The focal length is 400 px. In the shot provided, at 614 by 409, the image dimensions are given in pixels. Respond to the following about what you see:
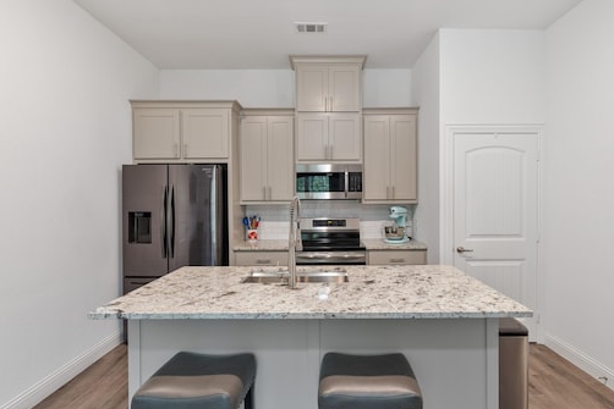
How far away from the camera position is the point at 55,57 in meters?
3.04

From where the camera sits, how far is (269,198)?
4.43 metres

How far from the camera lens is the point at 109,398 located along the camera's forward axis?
2831 mm

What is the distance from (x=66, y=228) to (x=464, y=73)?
3.54 m

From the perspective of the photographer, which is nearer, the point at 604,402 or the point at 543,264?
the point at 604,402

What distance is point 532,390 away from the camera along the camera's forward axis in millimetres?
2747

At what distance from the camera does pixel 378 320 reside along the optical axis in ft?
6.34

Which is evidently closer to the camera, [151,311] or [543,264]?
[151,311]

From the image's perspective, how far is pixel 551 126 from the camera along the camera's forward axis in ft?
11.4

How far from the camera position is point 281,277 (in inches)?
95.3

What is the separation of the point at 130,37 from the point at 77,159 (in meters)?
1.35

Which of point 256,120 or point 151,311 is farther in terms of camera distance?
point 256,120

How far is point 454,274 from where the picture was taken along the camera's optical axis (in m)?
2.35

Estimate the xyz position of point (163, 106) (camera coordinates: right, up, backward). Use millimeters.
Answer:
(-1452, 992, -4164)

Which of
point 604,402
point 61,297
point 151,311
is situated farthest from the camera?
point 61,297

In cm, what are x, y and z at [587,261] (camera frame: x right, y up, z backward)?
(219, -45, -302)

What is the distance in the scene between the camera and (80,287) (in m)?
3.30

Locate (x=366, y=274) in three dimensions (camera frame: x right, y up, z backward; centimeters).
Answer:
(36, -42, -239)

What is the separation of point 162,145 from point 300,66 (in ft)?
5.42

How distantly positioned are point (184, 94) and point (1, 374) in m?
3.30

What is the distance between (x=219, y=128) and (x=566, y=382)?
3.72 metres

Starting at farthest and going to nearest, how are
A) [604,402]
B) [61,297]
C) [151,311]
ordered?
[61,297] > [604,402] > [151,311]

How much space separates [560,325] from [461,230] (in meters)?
1.15
